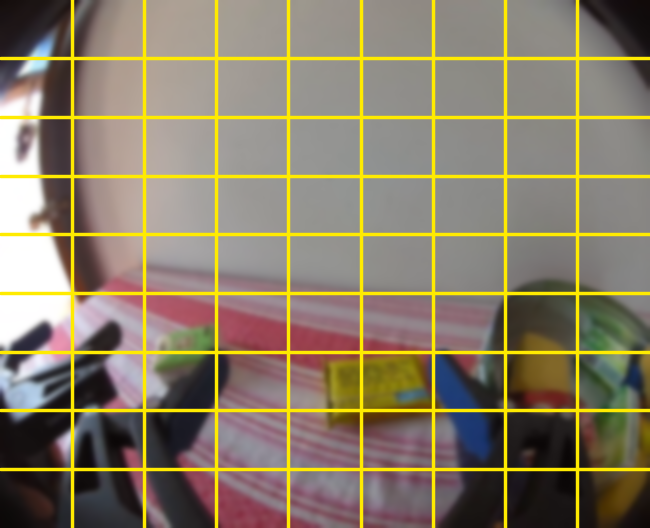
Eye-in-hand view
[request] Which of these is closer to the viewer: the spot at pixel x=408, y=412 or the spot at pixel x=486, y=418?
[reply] the spot at pixel x=486, y=418
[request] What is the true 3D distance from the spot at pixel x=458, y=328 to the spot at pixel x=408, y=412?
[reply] roughly 12.6 centimetres
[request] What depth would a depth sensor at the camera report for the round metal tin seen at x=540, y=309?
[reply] roughly 16.9 centimetres
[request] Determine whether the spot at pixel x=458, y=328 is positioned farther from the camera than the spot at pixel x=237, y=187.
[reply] no
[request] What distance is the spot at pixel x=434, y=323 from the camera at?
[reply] roughly 25.4 centimetres
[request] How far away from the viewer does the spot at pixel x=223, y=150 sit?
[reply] roughly 27.4 centimetres
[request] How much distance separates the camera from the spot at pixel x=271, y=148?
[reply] roughly 25.8 centimetres
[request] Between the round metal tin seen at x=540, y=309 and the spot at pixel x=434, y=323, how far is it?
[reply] roughly 12.0 centimetres
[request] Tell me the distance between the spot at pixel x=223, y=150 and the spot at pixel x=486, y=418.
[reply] roughly 35.3 centimetres
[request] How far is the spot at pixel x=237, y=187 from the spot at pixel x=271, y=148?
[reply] roughly 7.3 centimetres
